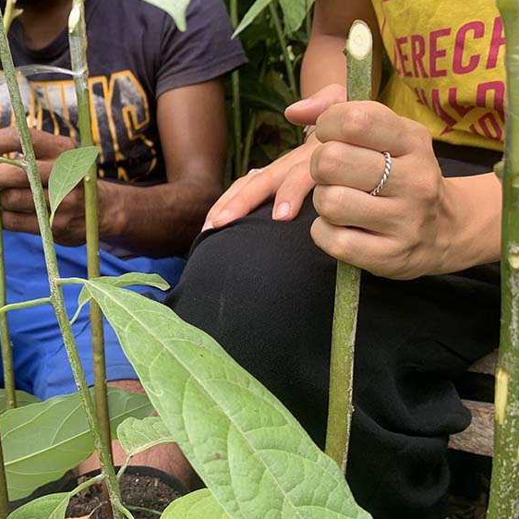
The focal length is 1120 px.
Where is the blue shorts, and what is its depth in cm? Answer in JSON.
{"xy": [23, 283], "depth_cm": 141.2}
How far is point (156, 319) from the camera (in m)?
0.541
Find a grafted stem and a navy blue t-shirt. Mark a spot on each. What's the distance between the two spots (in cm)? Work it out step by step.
Grafted stem: at (346, 279), depth ≈ 57.9 cm
Navy blue t-shirt: at (113, 54), depth ≈ 141.8 cm
Difference across the image ≈ 30.9 cm
Depth difference = 141.8 − 57.9 = 83.9 cm
Straight-line distance = √(difference across the image² + depth difference²) = √(30.9² + 83.9²) = 89.4 cm
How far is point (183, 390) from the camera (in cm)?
51.1
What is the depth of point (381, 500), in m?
0.913
